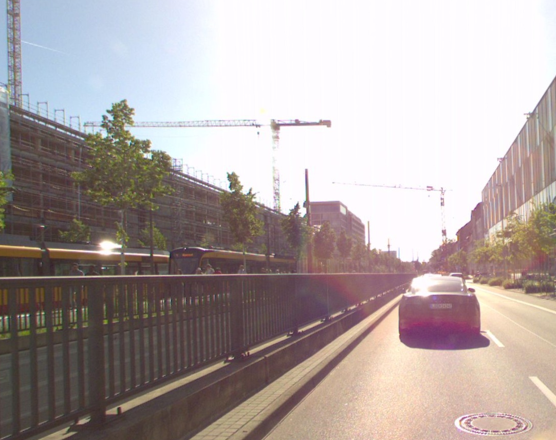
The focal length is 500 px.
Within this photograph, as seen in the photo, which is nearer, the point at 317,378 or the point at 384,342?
the point at 317,378

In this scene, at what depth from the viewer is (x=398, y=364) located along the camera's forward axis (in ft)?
25.1

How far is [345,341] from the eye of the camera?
9.66 m

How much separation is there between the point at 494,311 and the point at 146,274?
1557 centimetres

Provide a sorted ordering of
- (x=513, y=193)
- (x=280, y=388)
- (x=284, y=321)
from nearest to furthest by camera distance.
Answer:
1. (x=280, y=388)
2. (x=284, y=321)
3. (x=513, y=193)

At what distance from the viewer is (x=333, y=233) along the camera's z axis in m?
45.3

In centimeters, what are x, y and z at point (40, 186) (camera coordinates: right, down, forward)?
(-2616, -337, 6975)

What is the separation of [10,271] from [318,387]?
13.7 ft

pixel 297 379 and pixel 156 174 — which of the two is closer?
pixel 297 379

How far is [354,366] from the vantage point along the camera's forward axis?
25.6 feet

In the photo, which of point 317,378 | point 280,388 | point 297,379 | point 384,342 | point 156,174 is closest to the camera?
point 280,388

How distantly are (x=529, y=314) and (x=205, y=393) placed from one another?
14.0 m

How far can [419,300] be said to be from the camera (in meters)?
10.5

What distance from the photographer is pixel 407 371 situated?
7.01 metres

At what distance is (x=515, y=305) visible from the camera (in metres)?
18.9

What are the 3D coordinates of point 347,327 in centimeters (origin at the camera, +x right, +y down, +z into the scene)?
(165, 253, 1184)

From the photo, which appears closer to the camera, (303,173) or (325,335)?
(325,335)

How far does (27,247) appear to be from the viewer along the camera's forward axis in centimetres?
2557

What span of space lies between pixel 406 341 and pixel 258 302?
15.5 feet

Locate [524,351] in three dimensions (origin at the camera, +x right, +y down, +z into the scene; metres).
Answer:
(4.39, 2.33, 8.11)

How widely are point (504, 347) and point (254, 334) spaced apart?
5108mm

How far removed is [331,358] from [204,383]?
344 centimetres

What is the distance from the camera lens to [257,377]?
6139 millimetres
